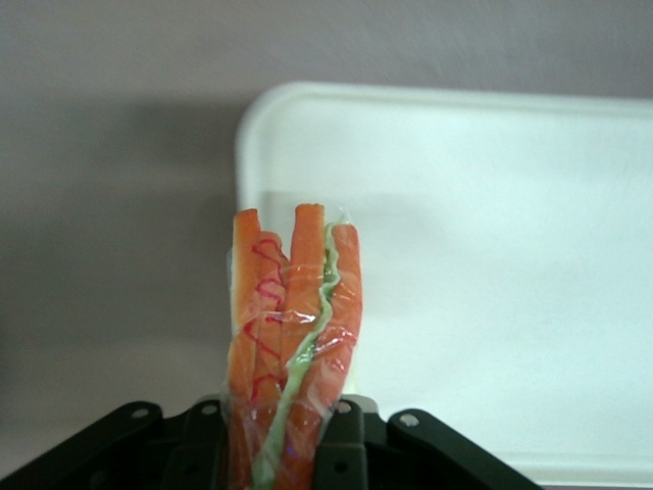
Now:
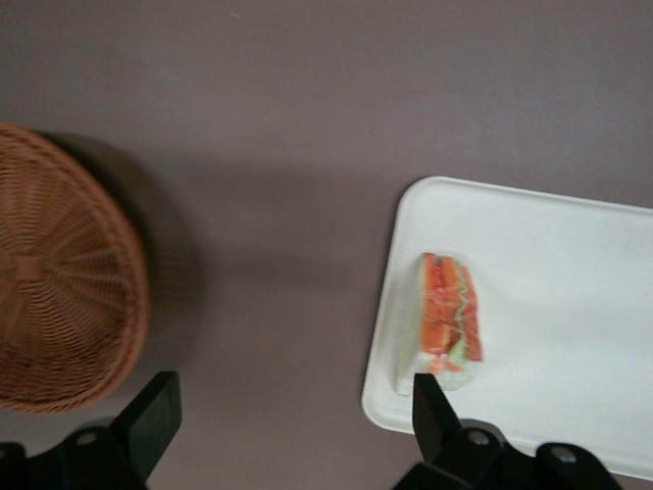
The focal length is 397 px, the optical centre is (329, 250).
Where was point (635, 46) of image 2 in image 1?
out of view
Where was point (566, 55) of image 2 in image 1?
out of view
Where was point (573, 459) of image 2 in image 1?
on the gripper
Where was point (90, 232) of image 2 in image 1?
out of view
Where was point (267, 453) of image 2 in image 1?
out of view
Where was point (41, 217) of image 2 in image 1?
out of view
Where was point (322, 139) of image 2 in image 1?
[80, 35]
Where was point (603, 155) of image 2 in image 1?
[587, 14]
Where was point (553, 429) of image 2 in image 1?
[525, 442]
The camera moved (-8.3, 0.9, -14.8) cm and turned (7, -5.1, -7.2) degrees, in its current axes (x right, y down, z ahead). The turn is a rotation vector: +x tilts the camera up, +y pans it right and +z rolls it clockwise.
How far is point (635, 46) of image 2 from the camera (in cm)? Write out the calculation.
In image 1: out of view, so can't triangulate
Depth: about 31.2 cm
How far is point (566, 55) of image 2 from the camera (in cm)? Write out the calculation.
In image 1: out of view, so can't triangulate
Depth: about 31.9 cm
